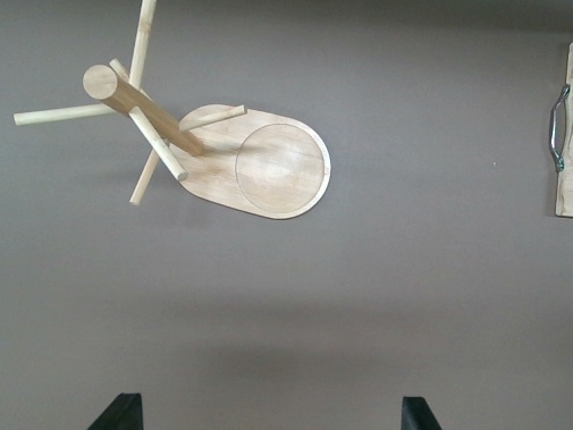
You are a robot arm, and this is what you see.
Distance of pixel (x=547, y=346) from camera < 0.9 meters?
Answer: Yes
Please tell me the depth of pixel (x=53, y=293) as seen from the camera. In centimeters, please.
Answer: Maybe 60.8 centimeters.
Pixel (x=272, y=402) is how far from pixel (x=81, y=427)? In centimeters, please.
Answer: They're about 27.0 centimeters apart.
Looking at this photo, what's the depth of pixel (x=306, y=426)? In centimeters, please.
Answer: 59.8 centimeters.
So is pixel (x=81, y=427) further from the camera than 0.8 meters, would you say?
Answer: No
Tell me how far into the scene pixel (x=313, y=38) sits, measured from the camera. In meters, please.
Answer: 0.604 meters, roughly.
